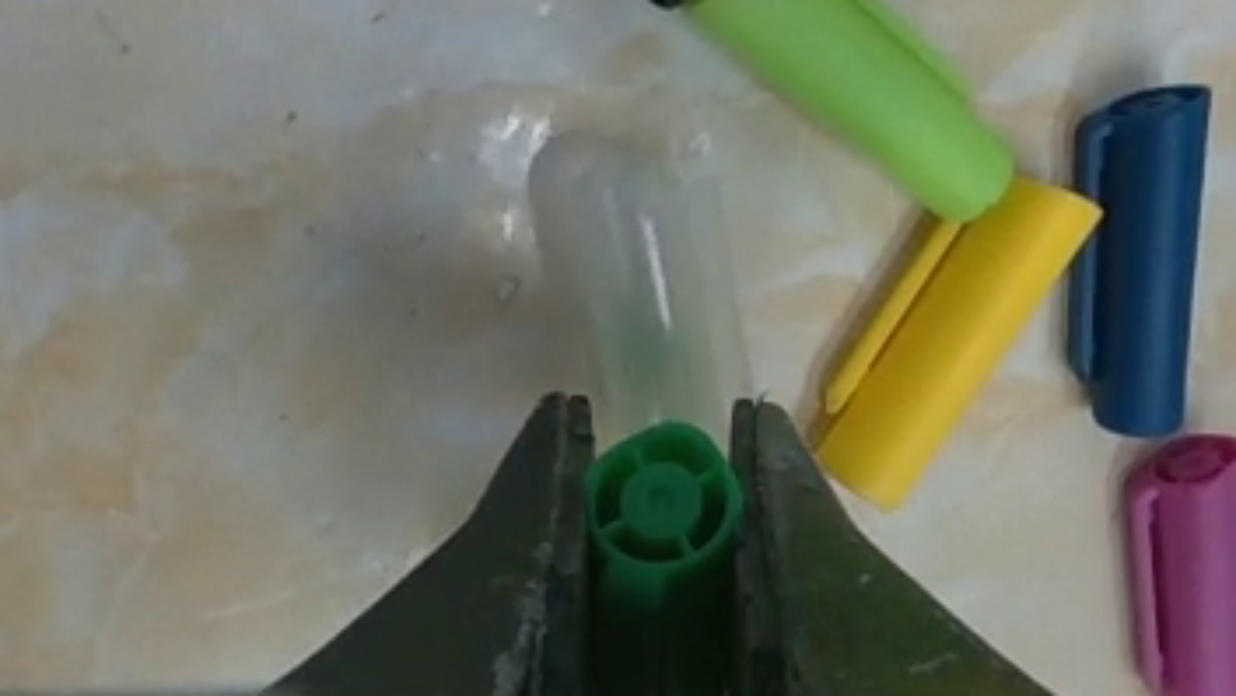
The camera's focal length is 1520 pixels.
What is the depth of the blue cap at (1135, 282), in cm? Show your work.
True size ≈ 4.1 cm
Edge pixels: (1129, 435), (1144, 93)
Size in the image = sqrt((1144 - 1129)^2 + (435 - 93)^2) = 342 px
Distance from the camera = focal length * true size / size in the image = 1520 * 4.1 / 342 = 18.2 cm
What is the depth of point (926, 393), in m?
0.167
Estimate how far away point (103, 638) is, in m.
0.143
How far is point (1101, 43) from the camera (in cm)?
17.7
